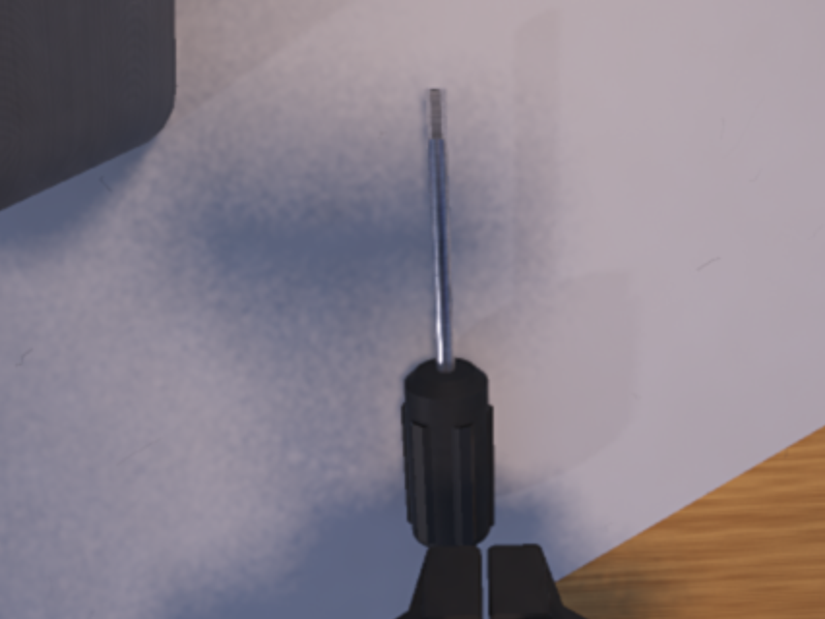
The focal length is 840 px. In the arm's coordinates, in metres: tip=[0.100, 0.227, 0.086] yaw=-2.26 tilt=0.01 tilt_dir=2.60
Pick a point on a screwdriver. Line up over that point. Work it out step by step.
Screwdriver: at (446, 395)
Spot straight below the gripper: (480, 443)
Offset right in the picture ≈ -0.007 m
Offset up in the picture ≈ 0.013 m
Picture right, in the arm's axes = (cos(yaw), sin(yaw)) = (cos(-2.26), sin(-2.26)) = (-0.636, -0.772)
Picture up, in the arm's axes = (-sin(yaw), cos(yaw)) = (0.772, -0.636)
Move = offset right * picture right + offset up * picture up = -0.007 * (-0.636, -0.772) + 0.013 * (0.772, -0.636) = (0.014, -0.003) m
Goal = tip + move = (0.100, 0.227) + (0.014, -0.003) = (0.114, 0.224) m
Length of the move = sqrt(0.014^2 + (-0.003)^2) = 0.014 m
Lined up before moving (within 0.02 m)? 0.014 < 0.02, so yes
